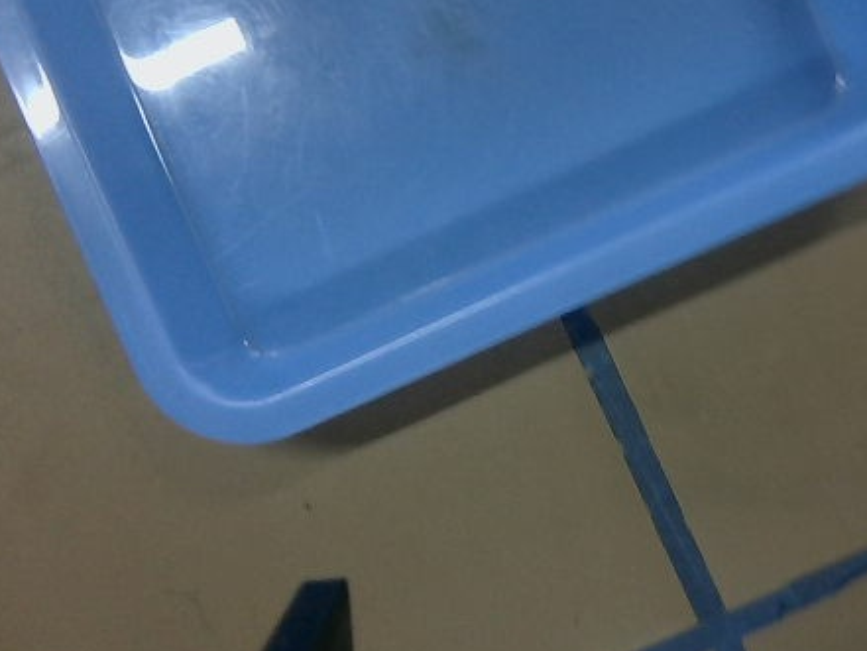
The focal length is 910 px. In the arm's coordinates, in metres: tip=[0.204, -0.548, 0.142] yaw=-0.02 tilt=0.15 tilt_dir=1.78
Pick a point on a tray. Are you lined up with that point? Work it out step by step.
Tray: pixel (641, 26)
Where the gripper would land: (610, 466)
Error right in the image ≈ 0.012 m
Error up in the image ≈ 0.146 m
Image right, in the arm's axes = (cos(yaw), sin(yaw)) = (cos(-0.02), sin(-0.02)) = (1.000, -0.020)
Image up, in the arm's axes = (-sin(yaw), cos(yaw)) = (0.020, 1.000)
Move = error right × image right + error up × image up = 0.012 × (1.000, -0.020) + 0.146 × (0.020, 1.000) = (0.015, 0.146) m
Goal = tip + move = (0.204, -0.548) + (0.015, 0.146) = (0.219, -0.402) m
Length of the move = √(0.015² + 0.146²) = 0.147 m
Lined up (within 0.02 m)? 0.147 ≥ 0.02, so no
